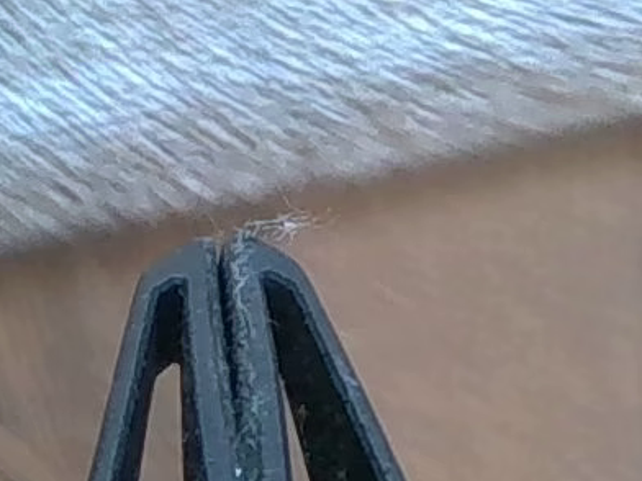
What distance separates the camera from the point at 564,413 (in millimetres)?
390

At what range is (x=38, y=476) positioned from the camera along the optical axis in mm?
340

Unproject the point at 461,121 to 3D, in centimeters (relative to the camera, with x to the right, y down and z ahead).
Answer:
(4.3, -3.7, 35.5)

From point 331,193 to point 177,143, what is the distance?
0.055m

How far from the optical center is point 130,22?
317mm

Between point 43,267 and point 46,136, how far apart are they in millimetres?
42

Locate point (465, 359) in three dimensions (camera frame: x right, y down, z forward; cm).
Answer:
(4.8, 4.2, 37.6)

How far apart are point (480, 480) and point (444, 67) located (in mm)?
145

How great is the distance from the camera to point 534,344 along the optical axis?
382 mm

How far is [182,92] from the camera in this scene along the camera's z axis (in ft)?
1.067

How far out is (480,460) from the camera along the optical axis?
384mm

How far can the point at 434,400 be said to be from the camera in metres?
0.375

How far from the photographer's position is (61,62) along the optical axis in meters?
0.313

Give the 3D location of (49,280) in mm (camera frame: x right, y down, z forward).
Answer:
(-87, 13, 329)

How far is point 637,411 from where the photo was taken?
1.306 feet
